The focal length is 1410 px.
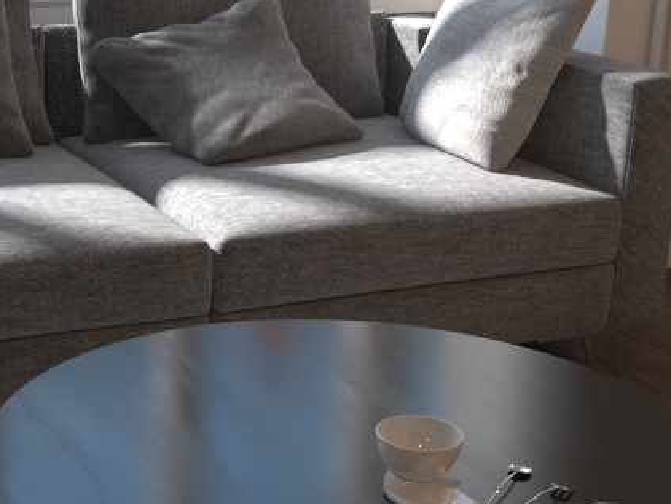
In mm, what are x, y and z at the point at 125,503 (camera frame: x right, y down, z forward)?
(-217, 261, 1444)

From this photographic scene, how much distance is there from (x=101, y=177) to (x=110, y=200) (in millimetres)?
197

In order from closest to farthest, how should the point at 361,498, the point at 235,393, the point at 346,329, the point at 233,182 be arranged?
the point at 361,498 < the point at 235,393 < the point at 346,329 < the point at 233,182

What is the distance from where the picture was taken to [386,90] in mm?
3860

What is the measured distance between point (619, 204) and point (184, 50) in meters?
1.02

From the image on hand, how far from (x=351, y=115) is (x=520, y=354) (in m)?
1.77

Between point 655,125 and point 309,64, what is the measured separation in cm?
87

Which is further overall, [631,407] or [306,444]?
[631,407]

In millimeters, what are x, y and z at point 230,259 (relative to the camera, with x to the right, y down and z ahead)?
(-197, 13, 2643)

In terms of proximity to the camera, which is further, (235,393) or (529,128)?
(529,128)

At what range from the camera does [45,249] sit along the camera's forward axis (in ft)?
8.17

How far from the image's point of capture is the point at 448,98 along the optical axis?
10.6 feet

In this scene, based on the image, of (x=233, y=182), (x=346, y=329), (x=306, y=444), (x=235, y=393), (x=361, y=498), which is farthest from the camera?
(x=233, y=182)

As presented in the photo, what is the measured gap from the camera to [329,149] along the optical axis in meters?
3.22

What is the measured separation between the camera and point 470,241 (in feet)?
9.53

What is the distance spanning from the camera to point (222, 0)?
341cm

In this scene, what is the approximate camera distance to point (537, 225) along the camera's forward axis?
9.79 feet

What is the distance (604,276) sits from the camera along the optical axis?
312 cm

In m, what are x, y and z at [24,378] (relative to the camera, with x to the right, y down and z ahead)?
(-0.56, 0.23, 2.49)

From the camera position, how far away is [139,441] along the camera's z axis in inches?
62.7

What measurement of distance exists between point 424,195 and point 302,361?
3.70 ft

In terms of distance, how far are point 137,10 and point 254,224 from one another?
855 millimetres

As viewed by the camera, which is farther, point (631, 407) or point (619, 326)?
point (619, 326)
